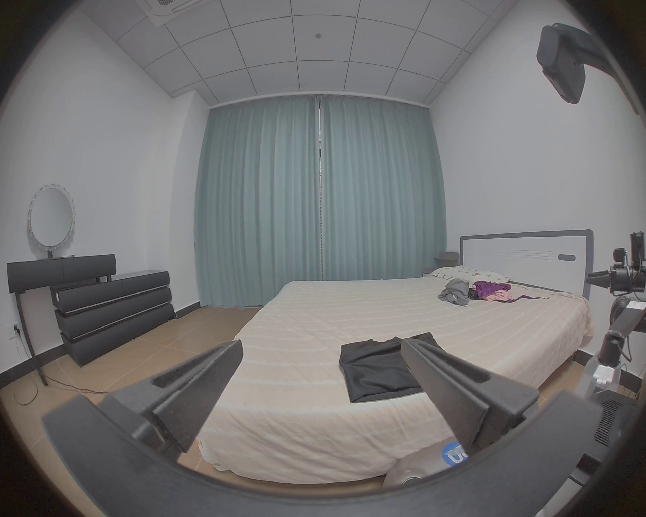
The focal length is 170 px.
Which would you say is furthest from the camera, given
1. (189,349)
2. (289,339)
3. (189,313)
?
(189,313)

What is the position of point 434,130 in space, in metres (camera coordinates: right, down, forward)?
(1.658, -1.893, 1.939)

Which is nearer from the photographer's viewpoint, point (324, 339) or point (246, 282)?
point (324, 339)

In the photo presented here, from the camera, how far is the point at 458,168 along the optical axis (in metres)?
1.654

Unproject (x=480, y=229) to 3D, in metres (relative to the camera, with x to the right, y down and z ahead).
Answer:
(1.692, -0.314, 1.449)

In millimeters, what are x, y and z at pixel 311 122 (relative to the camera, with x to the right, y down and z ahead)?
(-134, -1774, 1910)

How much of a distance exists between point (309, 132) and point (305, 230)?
1.272 m

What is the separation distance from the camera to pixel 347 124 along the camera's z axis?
1924 millimetres

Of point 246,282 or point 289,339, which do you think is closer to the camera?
point 289,339

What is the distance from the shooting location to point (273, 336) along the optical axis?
1.982 feet

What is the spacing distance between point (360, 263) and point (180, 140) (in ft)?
8.699

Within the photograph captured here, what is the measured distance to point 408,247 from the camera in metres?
2.045

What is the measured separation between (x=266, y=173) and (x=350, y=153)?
106.4 cm

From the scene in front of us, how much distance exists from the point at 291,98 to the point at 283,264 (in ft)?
7.591

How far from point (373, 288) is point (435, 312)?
0.633 m

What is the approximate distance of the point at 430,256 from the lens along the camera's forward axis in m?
2.078

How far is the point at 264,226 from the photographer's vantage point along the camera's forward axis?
6.503 ft

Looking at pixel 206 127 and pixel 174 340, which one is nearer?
pixel 174 340

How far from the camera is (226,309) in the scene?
2.000 metres

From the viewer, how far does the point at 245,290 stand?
6.681 feet

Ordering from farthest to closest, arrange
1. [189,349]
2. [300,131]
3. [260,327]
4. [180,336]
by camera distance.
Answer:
1. [300,131]
2. [180,336]
3. [189,349]
4. [260,327]

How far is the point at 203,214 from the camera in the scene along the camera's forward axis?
1.949 m

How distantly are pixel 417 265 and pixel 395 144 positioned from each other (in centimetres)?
161.1
